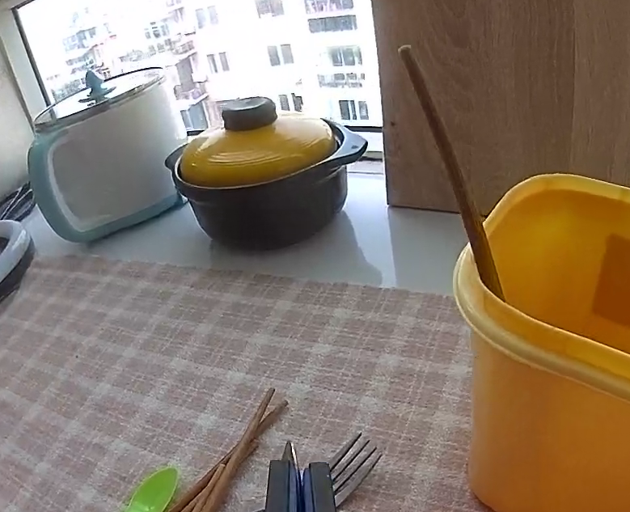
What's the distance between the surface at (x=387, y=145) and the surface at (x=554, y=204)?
26 cm
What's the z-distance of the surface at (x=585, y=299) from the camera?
23 cm
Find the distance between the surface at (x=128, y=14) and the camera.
61 cm
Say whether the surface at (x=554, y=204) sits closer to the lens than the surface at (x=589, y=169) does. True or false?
true
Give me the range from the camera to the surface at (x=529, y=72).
37 cm
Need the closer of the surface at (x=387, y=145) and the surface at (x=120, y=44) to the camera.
the surface at (x=387, y=145)
